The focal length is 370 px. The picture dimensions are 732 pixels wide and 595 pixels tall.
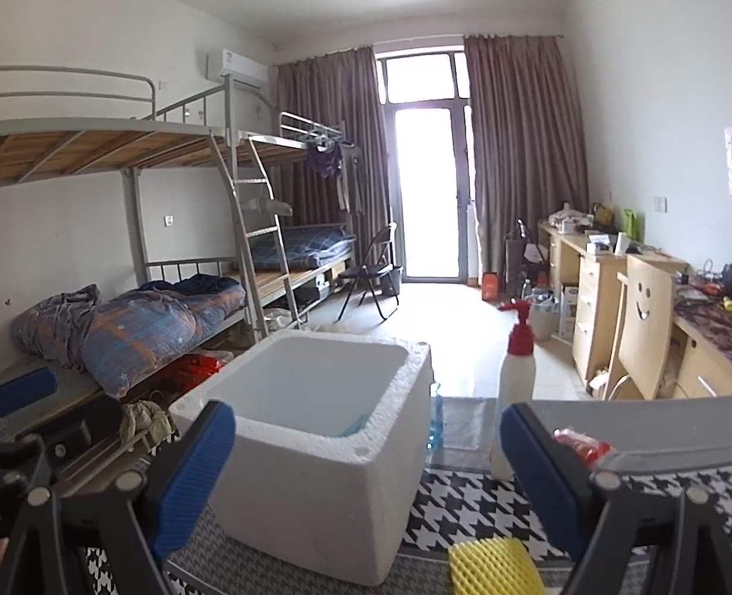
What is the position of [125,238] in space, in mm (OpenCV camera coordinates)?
(-1723, -431, 2165)

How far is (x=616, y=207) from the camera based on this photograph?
235.1 cm

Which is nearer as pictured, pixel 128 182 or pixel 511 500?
pixel 511 500

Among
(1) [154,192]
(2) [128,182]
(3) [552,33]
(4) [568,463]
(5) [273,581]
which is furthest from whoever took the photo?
(3) [552,33]

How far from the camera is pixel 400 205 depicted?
12.632 ft

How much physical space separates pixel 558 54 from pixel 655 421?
394.5cm

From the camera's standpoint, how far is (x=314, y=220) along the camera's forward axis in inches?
159.76

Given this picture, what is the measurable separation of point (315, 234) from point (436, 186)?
1.383 m

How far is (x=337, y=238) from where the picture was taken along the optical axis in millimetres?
3617

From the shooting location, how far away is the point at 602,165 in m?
2.561

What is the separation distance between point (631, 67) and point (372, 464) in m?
2.768

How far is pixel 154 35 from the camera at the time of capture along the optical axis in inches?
80.03

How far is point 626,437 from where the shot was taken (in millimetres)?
362

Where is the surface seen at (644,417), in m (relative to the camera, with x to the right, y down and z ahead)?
(0.402, 0.170, 0.388)

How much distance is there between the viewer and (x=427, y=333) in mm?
2697

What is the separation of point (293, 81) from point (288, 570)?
4490 mm

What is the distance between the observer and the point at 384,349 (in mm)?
342

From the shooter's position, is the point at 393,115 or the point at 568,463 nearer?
the point at 568,463

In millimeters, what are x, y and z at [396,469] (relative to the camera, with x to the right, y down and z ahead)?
(22, 121, 237)

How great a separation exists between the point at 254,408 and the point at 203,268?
266.2 cm

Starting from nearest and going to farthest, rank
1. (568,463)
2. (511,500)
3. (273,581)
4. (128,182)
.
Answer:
(568,463)
(273,581)
(511,500)
(128,182)

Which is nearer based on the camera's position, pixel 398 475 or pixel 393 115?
pixel 398 475

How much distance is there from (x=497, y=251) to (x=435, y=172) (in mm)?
1071
